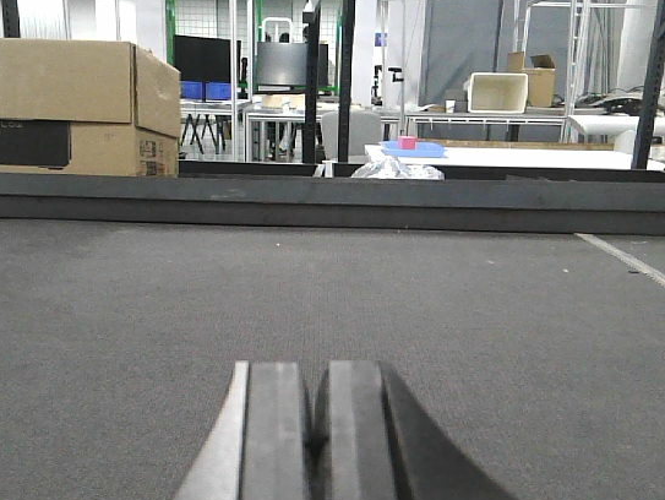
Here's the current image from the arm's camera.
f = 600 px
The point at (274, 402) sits 0.099 meters from the camera.
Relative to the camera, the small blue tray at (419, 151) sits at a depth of 2.193 meters.
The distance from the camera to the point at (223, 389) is 0.484 meters.
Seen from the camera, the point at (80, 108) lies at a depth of 0.962 meters.
